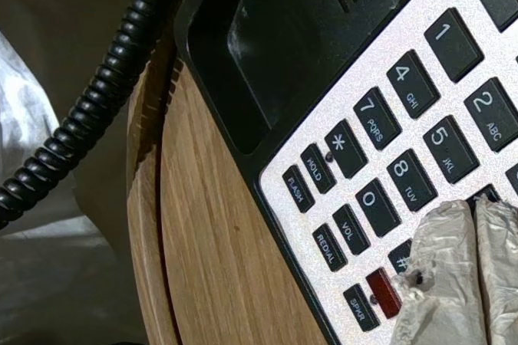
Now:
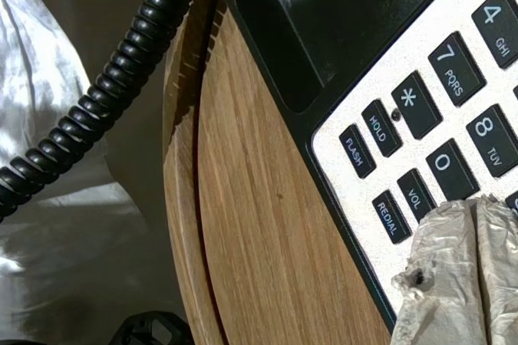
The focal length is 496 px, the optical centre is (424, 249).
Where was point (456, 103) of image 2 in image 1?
[378, 148]
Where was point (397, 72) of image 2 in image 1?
[328, 121]
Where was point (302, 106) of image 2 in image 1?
[250, 149]
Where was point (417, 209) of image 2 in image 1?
[350, 240]
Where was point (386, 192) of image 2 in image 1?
[324, 225]
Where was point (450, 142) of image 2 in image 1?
[375, 181]
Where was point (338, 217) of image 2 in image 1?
[285, 249]
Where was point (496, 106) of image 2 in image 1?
[411, 151]
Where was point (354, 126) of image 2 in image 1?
[294, 167]
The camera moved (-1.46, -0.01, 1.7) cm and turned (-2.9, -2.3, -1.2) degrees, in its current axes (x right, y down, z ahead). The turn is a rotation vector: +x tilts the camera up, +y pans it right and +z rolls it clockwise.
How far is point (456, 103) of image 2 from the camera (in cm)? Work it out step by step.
In image 1: (378, 148)
Lens distortion: small
Corrected for the turn = (378, 148) rotated by (2.9, 2.3, 1.2) degrees = (400, 121)
Parallax in x = 400 - 456 = -56 px
Pixels from centre = 400 - 424 = -24 px
Depth = (focal length * move right - pixels from centre * move ahead) / parallax = (496 * (-1.46) - (-24) * 1.7) / (-56) = (-724.16 - (-40.8)) / (-56) = -683.36 / (-56) = 12.2 cm
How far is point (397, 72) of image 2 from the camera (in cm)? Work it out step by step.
In image 1: (328, 121)
Lens distortion: small
Corrected for the turn = (328, 121) rotated by (2.9, 2.3, 1.2) degrees = (350, 93)
Parallax in x = 350 - 397 = -47 px
Pixels from centre = 350 - 424 = -74 px
Depth = (focal length * move right - pixels from centre * move ahead) / parallax = (496 * (-1.46) - (-74) * 1.7) / (-47) = (-724.16 - (-125.8)) / (-47) = -598.36 / (-47) = 12.7 cm
